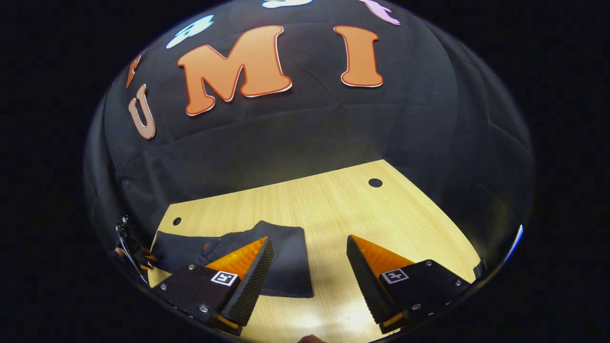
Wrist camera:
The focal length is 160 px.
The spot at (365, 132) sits 0.515 meters from the camera.
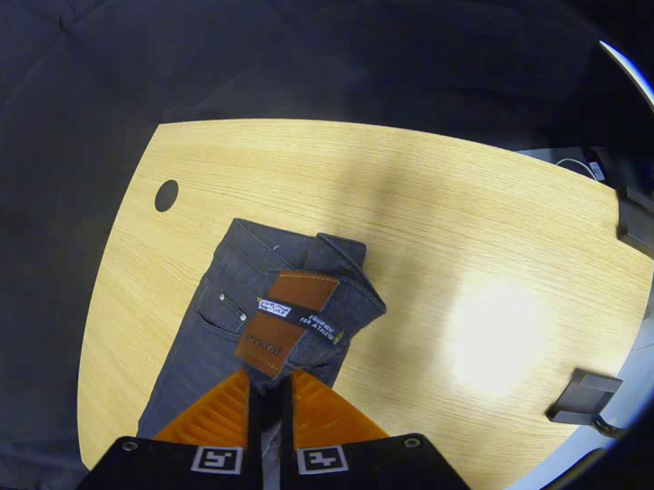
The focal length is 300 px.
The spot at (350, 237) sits 0.276 meters from the camera.
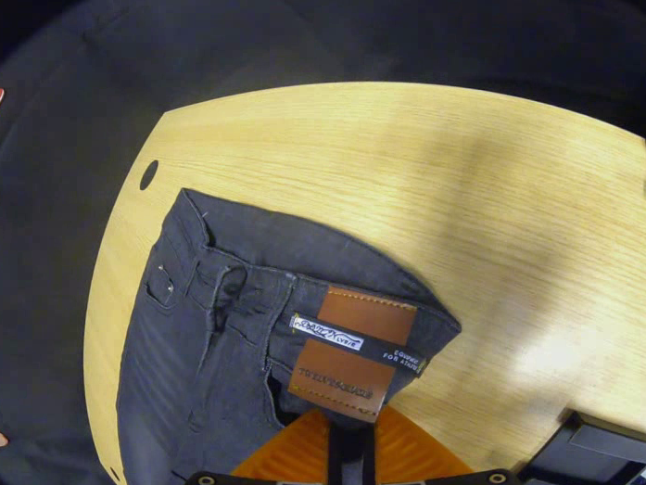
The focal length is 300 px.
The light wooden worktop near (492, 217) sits 0.148 meters from the camera.
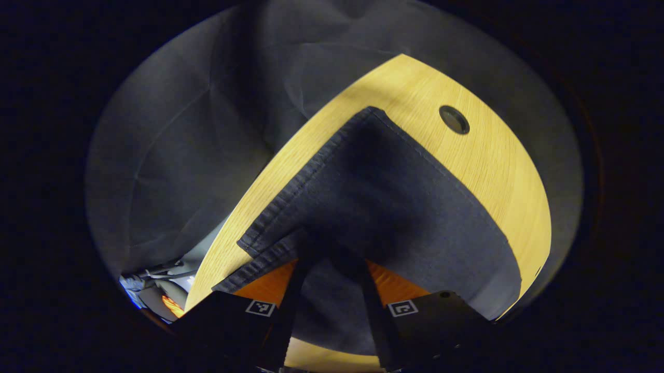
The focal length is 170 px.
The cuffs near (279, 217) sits 0.146 meters from the camera.
